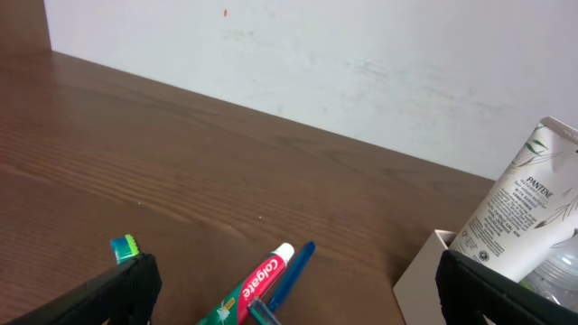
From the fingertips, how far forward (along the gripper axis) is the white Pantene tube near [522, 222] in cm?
roughly 9 cm
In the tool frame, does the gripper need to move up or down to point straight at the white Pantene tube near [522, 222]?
down
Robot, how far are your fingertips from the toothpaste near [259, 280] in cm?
roughly 18 cm
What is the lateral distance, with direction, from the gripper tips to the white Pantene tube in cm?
right 16 cm
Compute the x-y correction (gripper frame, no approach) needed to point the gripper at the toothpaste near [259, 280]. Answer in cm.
left 3 cm, down 14 cm
